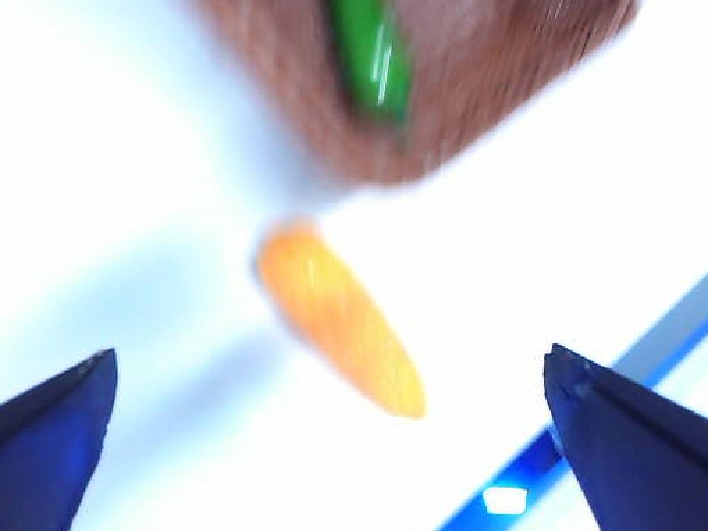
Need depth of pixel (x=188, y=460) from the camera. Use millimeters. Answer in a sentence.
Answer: Pixel (x=188, y=460) has a depth from the camera of 346 millimeters.
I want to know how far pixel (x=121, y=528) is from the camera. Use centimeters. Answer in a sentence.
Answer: The estimated depth of pixel (x=121, y=528) from the camera is 33.4 centimeters.
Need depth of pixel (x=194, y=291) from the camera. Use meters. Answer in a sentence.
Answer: Relative to the camera, pixel (x=194, y=291) sits at a depth of 0.369 meters.
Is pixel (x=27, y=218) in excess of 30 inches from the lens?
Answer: no
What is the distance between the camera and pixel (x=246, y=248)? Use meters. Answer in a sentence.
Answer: The distance between the lens and pixel (x=246, y=248) is 0.379 meters.
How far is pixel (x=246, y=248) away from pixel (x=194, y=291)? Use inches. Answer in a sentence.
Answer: Pixel (x=246, y=248) and pixel (x=194, y=291) are 1.6 inches apart.
